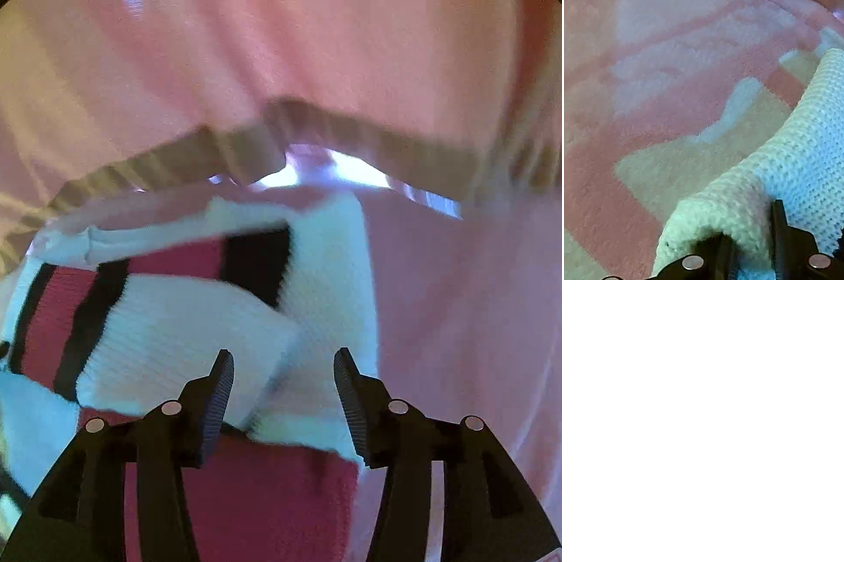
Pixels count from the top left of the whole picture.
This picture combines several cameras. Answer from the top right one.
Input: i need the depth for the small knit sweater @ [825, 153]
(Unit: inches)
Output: 5.5 in
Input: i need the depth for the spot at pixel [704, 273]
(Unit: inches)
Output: 3.2 in
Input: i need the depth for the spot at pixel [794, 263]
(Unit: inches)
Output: 3.1 in
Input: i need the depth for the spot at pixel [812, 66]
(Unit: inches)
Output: 8.4 in
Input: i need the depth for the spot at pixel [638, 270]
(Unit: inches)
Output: 4.9 in
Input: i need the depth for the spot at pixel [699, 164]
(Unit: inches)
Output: 6.2 in
